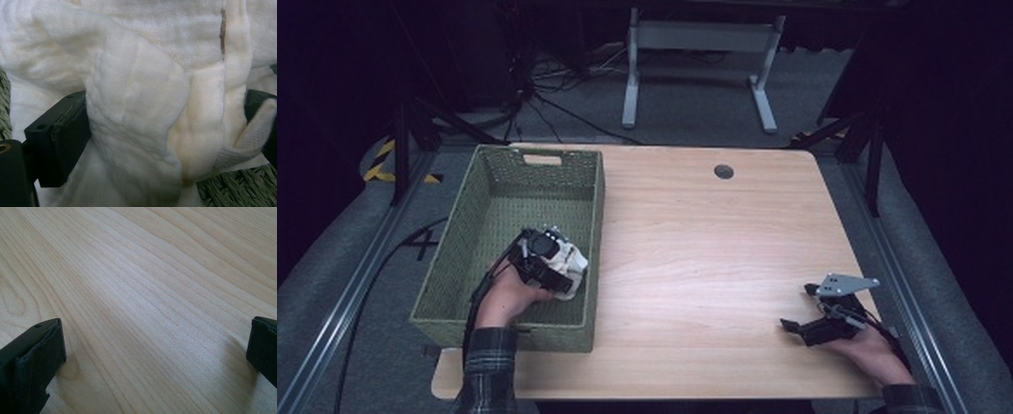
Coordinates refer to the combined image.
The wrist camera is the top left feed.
How far is point <54, 162> from where the picture was taken?
A) 3.2 cm
B) 0.8 cm
C) 6.5 cm
D) 1.6 cm
C) 6.5 cm
How far is point <253, 183> from where the picture was taken?
A) 10.5 cm
B) 6.9 cm
A) 10.5 cm
How far is point <28, 87> from where the picture was taken?
A) 9.8 cm
B) 6.0 cm
A) 9.8 cm
How far is point <23, 107> from where the picture was taken?
A) 6.6 cm
B) 9.7 cm
C) 4.5 cm
D) 14.3 cm
B) 9.7 cm
How far is point <55, 169> from where the picture was taken?
A) 4.2 cm
B) 6.6 cm
B) 6.6 cm
How far is point <266, 196> from where the picture was taken?
A) 10.4 cm
B) 5.1 cm
C) 21.1 cm
A) 10.4 cm
Work out how far point <2, 85> is from the camera's viewpoint.
A) 12.1 cm
B) 21.7 cm
A) 12.1 cm
